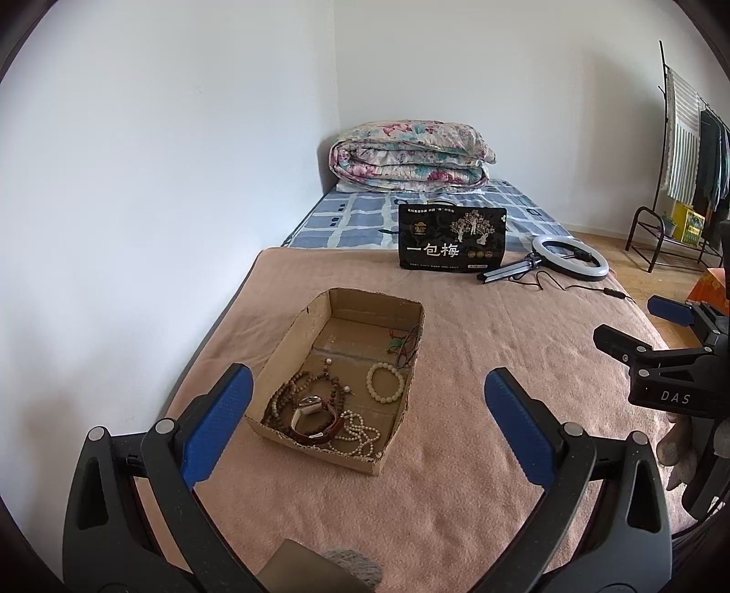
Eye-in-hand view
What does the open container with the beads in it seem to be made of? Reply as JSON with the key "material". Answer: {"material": "cardboard"}
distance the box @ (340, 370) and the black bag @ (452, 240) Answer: 36 cm
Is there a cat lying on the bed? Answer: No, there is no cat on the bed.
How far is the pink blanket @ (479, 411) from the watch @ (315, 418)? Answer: 21 cm
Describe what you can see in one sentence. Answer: An open box holding beaded jewelry and a watch sits on a bed with a pinkish blanket, with a black package, a ring light and a folded floral quilt behind it.
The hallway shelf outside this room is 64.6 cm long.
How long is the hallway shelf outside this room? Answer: 64.6 cm
